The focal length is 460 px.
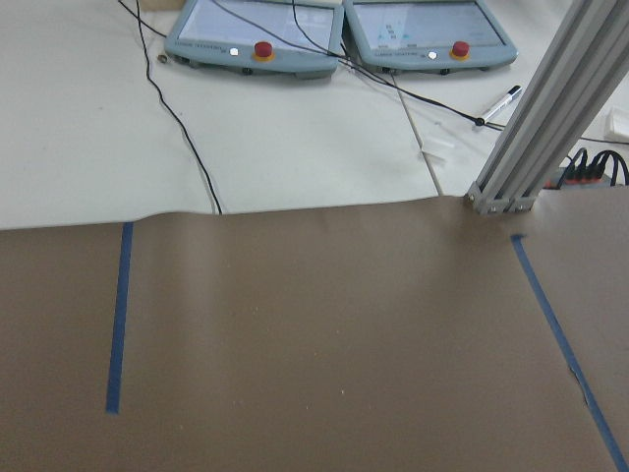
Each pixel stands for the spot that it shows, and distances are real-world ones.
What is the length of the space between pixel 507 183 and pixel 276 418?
324 millimetres

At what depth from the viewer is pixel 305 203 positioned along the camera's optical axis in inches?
25.19

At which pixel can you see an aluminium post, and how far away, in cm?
(550,117), 40.3 cm

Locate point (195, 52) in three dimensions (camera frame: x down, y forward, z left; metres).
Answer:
(-0.311, 0.764, 0.200)

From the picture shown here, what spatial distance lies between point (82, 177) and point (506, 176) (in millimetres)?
540

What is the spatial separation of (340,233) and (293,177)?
21.2cm

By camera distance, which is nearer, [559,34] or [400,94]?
[559,34]

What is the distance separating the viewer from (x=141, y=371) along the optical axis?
381mm

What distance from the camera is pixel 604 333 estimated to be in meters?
0.436

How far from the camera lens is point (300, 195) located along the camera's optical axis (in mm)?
645

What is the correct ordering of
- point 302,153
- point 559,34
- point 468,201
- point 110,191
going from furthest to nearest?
point 302,153 > point 110,191 > point 468,201 > point 559,34

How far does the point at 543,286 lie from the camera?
0.461 metres

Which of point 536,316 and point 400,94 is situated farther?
point 400,94

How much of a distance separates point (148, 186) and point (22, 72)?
343 mm

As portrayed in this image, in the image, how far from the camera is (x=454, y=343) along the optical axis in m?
0.417

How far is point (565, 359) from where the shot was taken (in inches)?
16.44

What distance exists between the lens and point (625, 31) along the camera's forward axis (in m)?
0.343

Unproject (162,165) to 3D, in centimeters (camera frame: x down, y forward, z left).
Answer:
(-10.4, 65.3, 21.8)
